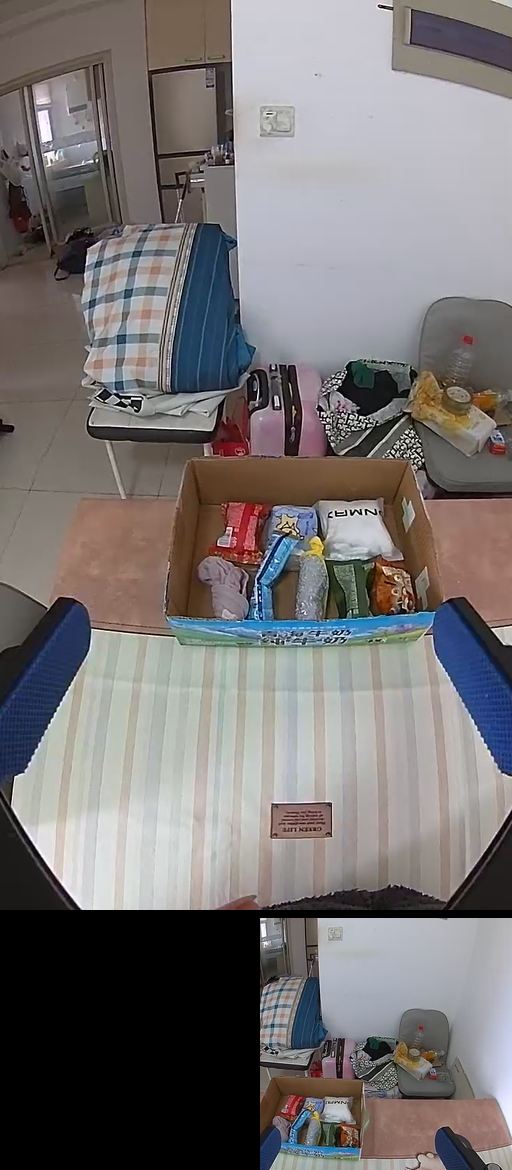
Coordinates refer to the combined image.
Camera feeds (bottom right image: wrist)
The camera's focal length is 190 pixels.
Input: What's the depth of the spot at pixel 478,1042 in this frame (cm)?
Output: 105.0 cm.
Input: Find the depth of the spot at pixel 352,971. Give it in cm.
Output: 114.9 cm.
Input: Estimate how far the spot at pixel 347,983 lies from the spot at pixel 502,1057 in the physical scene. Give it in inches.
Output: 40.2 in.
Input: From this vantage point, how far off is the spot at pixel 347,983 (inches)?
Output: 46.9 in.
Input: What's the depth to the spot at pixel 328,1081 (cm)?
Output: 61.9 cm.
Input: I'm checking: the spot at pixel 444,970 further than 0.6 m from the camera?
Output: Yes.
